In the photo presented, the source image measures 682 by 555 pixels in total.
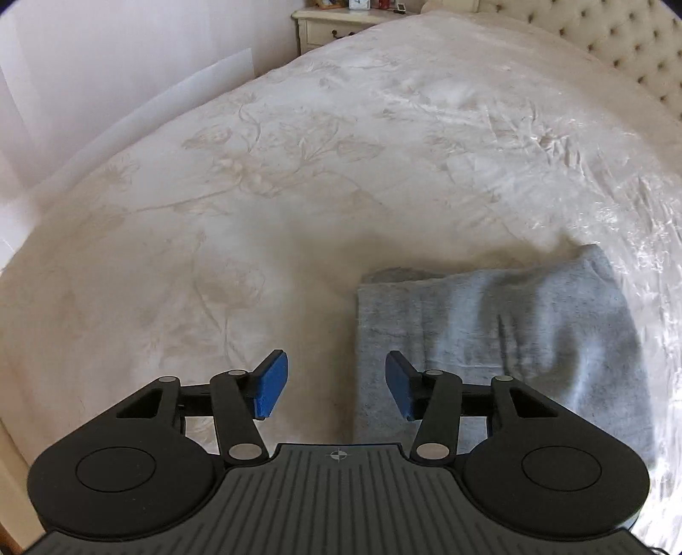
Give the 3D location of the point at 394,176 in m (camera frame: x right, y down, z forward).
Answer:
(0.054, -0.109, 0.287)

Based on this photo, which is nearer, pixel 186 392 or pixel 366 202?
pixel 186 392

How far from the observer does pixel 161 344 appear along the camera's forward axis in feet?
0.624

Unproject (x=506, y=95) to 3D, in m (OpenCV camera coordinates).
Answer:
(0.301, -0.349, 0.432)

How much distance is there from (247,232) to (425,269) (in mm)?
141

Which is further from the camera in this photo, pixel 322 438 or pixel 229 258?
pixel 229 258

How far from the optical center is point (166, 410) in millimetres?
74

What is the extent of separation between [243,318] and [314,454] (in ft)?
0.518

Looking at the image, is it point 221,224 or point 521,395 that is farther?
point 221,224

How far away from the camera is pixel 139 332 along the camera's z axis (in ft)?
0.628

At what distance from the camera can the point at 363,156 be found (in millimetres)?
300

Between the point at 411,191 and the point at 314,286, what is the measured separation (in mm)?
133

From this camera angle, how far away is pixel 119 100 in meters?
0.614

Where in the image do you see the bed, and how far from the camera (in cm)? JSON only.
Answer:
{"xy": [299, 179], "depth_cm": 27.6}

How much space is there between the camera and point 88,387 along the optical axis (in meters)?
0.167

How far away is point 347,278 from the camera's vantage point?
229 millimetres

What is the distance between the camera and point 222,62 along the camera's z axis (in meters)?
0.805

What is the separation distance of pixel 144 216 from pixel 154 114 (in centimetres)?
77.7
